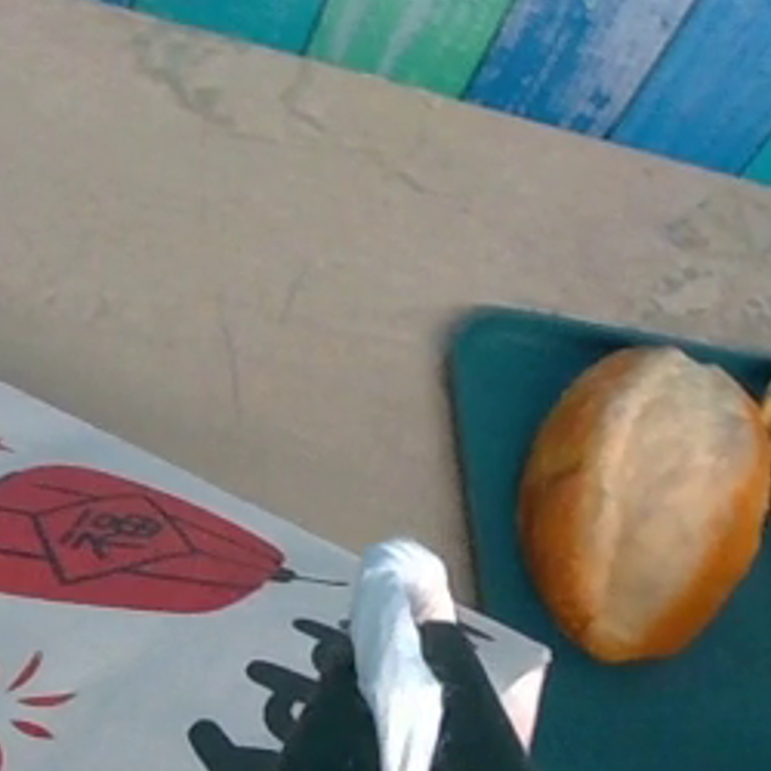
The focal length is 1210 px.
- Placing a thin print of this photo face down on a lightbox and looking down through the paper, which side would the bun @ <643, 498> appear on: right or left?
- Left.
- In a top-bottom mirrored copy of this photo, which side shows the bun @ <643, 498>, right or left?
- Right.
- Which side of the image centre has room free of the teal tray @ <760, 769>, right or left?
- Left.
